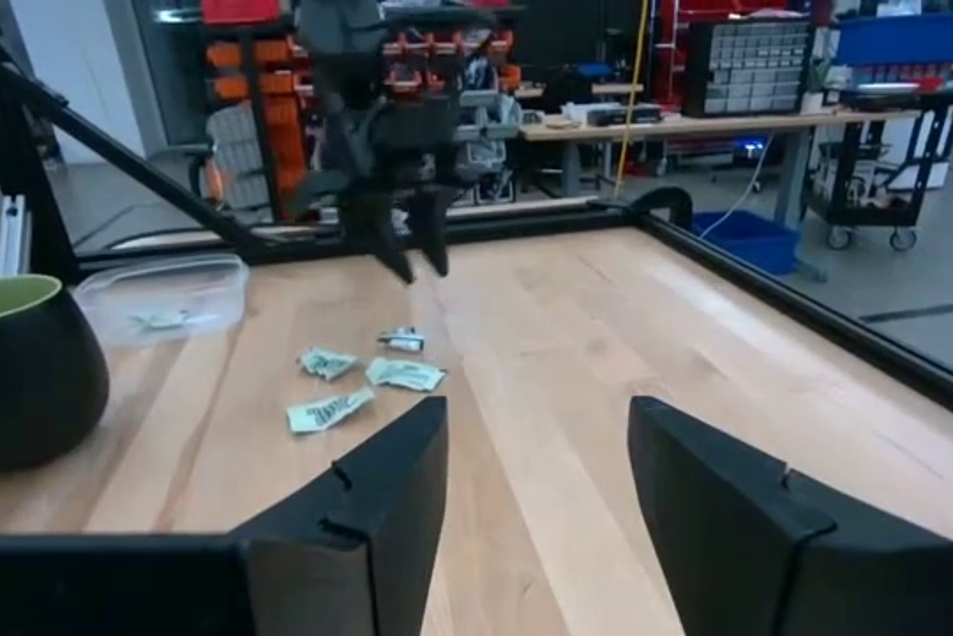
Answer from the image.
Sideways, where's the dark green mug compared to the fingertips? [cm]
28.0 centimetres left
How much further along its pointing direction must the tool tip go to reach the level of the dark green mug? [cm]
Approx. 19.8 centimetres
